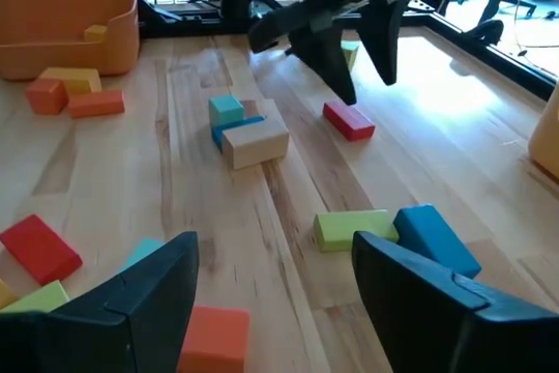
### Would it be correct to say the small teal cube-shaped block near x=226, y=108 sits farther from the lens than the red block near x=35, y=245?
Yes

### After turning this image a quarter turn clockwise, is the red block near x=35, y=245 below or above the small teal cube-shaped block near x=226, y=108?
Above

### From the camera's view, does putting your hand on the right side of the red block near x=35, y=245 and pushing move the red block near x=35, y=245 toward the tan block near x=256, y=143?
No

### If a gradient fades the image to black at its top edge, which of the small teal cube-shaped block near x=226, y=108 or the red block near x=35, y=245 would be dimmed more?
The small teal cube-shaped block

